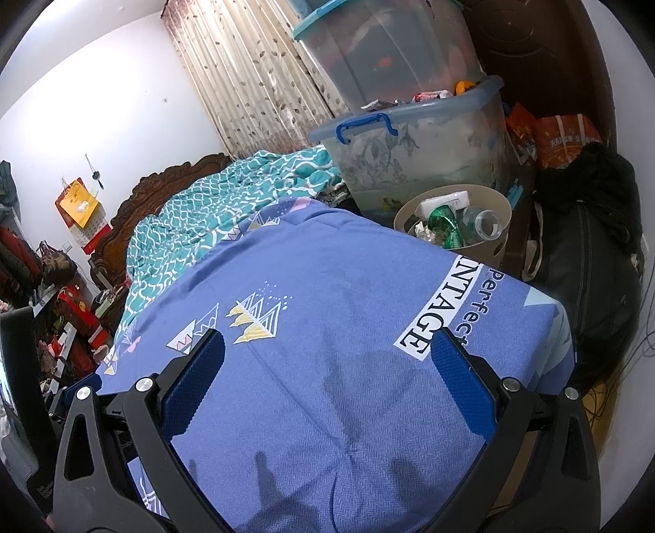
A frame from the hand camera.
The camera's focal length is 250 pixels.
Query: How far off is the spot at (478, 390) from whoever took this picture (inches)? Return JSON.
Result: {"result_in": 2.6}
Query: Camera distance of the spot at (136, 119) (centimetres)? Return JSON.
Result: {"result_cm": 163.1}
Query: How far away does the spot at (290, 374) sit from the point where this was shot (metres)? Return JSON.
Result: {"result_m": 0.256}
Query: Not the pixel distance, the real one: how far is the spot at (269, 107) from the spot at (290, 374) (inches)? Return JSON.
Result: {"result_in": 71.6}
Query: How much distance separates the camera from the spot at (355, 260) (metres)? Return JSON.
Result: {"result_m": 0.375}
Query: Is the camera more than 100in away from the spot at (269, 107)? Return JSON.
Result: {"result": false}
